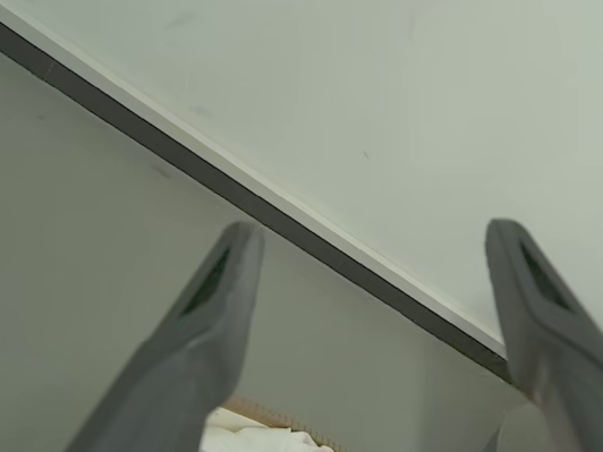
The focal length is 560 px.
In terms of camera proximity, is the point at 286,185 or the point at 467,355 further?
the point at 467,355

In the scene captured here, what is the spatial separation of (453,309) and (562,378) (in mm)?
847

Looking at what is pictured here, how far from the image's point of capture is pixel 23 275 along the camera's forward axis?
0.597 m

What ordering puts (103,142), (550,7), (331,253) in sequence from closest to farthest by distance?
(550,7), (103,142), (331,253)

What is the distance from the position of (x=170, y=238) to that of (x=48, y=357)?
0.700 ft

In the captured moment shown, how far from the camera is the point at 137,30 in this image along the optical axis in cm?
68.7

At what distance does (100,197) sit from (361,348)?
1.342 ft

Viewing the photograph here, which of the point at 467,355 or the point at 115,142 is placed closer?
the point at 115,142

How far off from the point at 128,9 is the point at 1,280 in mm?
338

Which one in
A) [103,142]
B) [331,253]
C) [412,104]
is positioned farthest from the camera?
[331,253]

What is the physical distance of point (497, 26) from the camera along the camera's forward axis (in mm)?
595

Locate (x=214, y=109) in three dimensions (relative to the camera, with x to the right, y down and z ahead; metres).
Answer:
(-0.112, -0.155, 0.738)

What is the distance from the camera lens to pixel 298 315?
78.2 cm

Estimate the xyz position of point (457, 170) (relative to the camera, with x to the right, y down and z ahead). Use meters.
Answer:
(0.210, -0.075, 0.724)

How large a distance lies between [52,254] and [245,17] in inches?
13.45

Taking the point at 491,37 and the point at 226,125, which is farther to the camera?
the point at 226,125

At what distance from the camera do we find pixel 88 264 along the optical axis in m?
0.647

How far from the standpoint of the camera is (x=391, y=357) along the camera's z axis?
2.763ft

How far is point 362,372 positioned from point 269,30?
47.6cm

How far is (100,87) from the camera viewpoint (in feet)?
2.415

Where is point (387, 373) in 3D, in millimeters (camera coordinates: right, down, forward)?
(127, 215, 816)

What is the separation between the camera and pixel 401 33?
62.3 cm

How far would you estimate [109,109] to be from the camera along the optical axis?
0.761m
